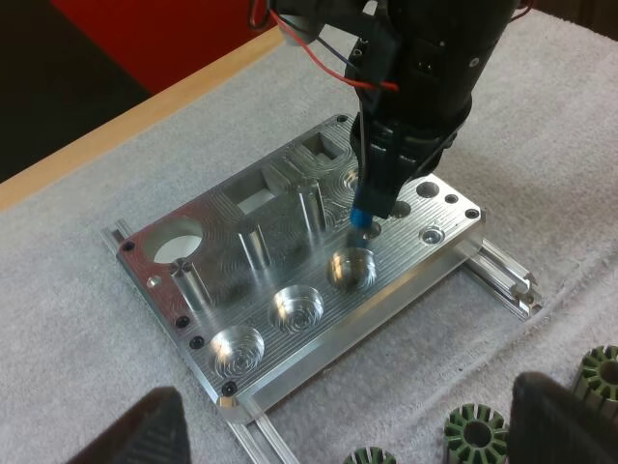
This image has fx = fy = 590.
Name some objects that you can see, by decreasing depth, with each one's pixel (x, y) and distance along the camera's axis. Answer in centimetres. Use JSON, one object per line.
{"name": "gray cloth", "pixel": [537, 147], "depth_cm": 55.4}
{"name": "silver metal block", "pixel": [292, 285], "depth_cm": 42.5}
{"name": "metal cylindrical pin", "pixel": [308, 190], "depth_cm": 42.4}
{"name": "metal cylindrical pin", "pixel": [249, 233], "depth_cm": 40.7}
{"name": "metal cylindrical pin", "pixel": [184, 274], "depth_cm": 39.2}

